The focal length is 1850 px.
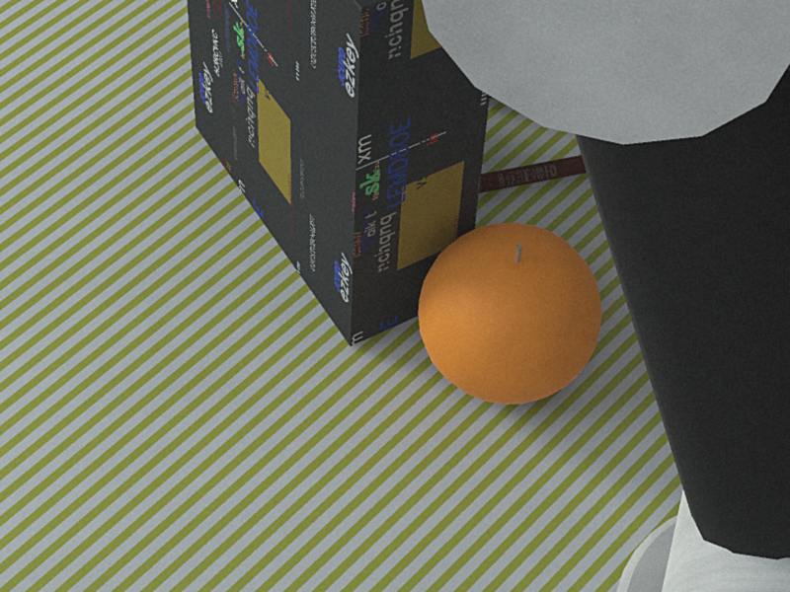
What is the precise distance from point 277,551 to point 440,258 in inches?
5.75

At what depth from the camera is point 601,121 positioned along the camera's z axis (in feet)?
1.539

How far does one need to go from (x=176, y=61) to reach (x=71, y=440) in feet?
0.778

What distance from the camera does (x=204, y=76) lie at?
885mm

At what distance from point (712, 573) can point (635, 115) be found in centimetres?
23.0

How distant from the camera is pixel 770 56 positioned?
43.7cm

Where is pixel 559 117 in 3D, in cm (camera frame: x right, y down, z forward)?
(4.2, -4.6, 47.2)

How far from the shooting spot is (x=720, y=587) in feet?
2.070

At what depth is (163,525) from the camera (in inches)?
31.16

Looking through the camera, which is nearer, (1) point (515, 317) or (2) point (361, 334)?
(1) point (515, 317)

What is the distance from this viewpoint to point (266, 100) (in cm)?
82.0

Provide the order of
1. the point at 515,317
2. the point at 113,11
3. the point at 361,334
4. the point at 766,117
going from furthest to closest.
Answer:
the point at 113,11
the point at 361,334
the point at 515,317
the point at 766,117

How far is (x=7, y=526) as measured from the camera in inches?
31.03

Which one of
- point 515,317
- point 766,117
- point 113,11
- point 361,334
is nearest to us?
point 766,117

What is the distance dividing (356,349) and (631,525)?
150mm

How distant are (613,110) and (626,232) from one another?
0.242 feet

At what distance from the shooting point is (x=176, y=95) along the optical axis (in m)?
0.946

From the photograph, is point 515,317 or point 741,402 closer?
point 741,402

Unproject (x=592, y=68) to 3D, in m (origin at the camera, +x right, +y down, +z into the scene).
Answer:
(0.049, -0.056, 0.456)

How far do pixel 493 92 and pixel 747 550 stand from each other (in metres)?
0.233

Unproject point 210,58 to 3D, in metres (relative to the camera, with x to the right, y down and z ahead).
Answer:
(-0.086, -0.111, 0.866)

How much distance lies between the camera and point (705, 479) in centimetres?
61.2

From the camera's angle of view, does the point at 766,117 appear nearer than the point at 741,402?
Yes
